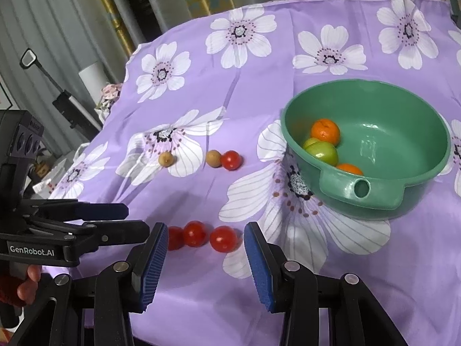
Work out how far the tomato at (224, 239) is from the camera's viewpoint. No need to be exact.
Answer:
Roughly 19 centimetres from the viewpoint.
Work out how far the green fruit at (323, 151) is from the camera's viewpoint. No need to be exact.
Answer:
Roughly 19 centimetres from the viewpoint.
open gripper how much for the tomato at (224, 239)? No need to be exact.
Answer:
Roughly 3 centimetres.
